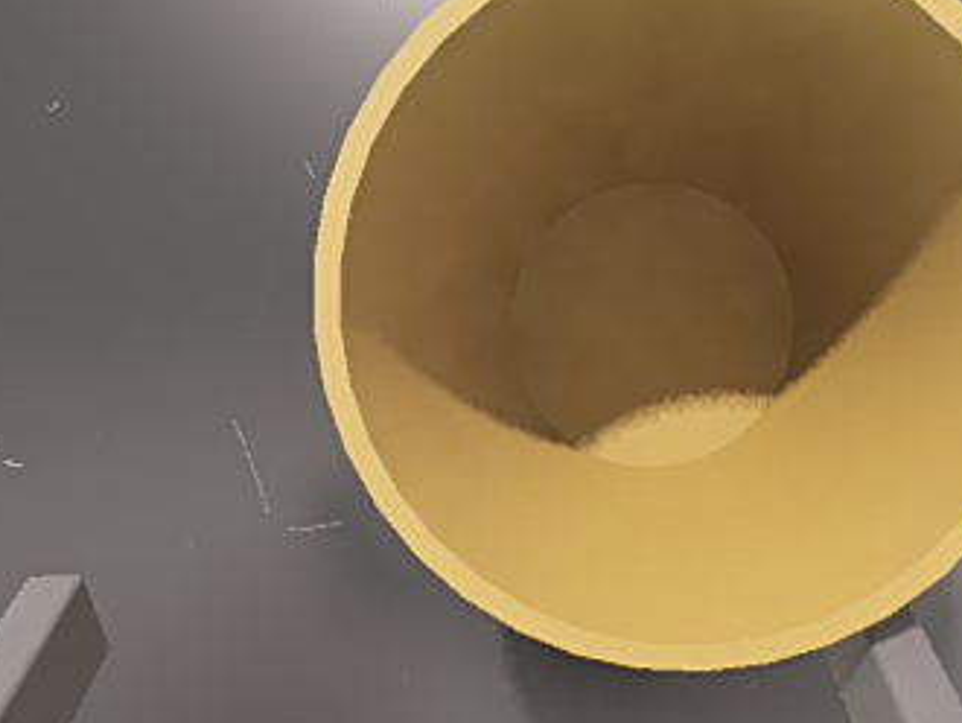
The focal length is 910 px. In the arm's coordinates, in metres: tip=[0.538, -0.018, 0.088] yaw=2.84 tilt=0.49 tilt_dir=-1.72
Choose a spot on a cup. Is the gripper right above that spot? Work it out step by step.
Cup: pixel (698, 284)
Going straight down, the gripper lands at: (503, 531)
Gap right in the picture ~ 0.039 m
Gap up in the picture ~ 0.048 m
Picture right, in the arm's axes = (cos(yaw), sin(yaw)) = (cos(2.84), sin(2.84)) = (-0.955, 0.297)
Picture up, in the arm's axes = (-sin(yaw), cos(yaw)) = (-0.297, -0.955)
Move = gap right * picture right + gap up * picture up = 0.039 * (-0.955, 0.297) + 0.048 * (-0.297, -0.955) = (-0.052, -0.034) m
New position = tip + move = (0.538, -0.018) + (-0.052, -0.034) = (0.486, -0.052) m
Length of the move = sqrt((-0.052)**2 + (-0.034)**2) = 0.062 m
Lined up (within 0.02 m)? 0.062 >= 0.02, so no
